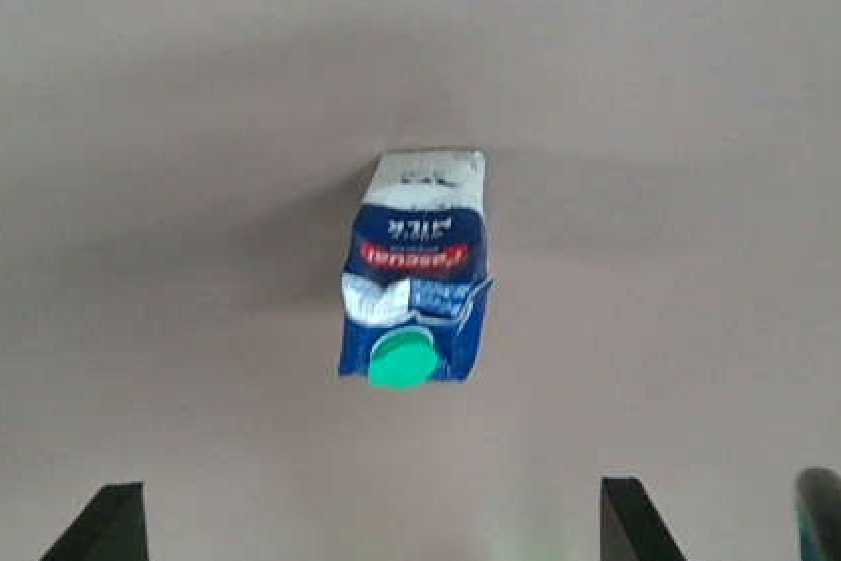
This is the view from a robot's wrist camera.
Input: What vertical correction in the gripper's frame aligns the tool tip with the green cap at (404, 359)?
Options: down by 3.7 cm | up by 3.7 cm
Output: down by 3.7 cm
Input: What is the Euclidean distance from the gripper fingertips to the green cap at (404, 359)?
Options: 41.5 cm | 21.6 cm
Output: 21.6 cm
